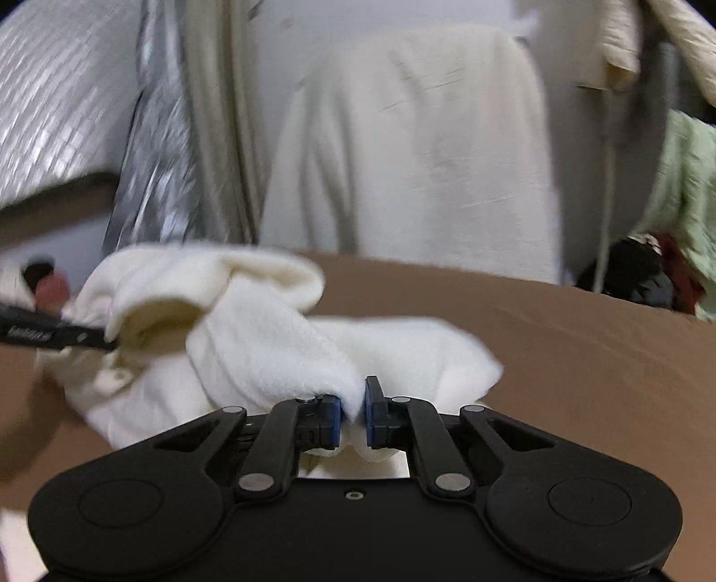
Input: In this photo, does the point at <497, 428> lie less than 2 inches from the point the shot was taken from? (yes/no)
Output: no
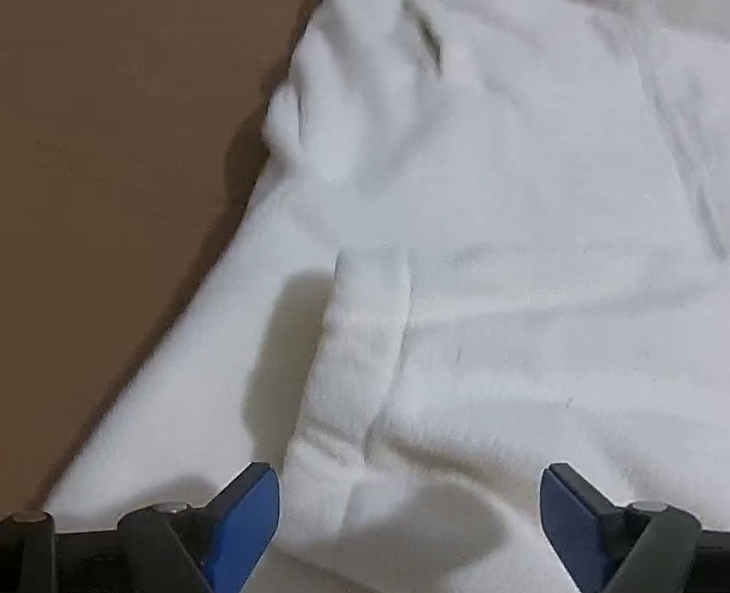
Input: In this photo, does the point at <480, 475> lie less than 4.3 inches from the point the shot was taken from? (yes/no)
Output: no
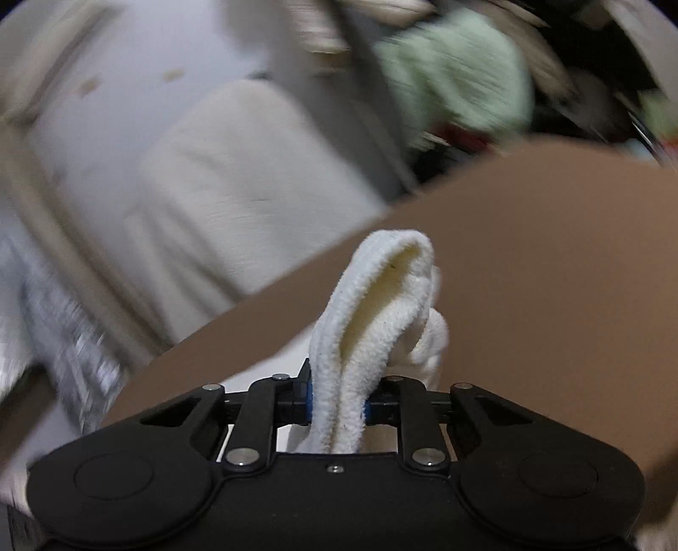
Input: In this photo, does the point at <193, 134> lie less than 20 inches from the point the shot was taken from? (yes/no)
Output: no
